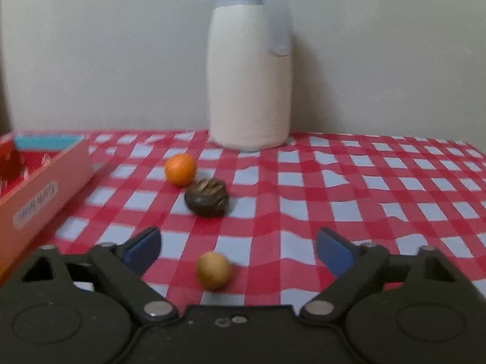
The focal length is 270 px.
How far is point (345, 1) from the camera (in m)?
0.404
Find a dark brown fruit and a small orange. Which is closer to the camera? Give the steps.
Dark brown fruit: at (206, 195), depth ≈ 25.5 cm
Small orange: at (180, 167), depth ≈ 30.0 cm
Depths: 25.5 < 30.0
Closer to the camera: dark brown fruit
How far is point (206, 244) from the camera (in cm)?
22.8
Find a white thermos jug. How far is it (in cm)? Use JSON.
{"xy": [249, 41], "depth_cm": 33.0}
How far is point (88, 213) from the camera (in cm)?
26.0
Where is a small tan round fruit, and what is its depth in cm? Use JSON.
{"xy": [213, 268], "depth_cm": 17.7}
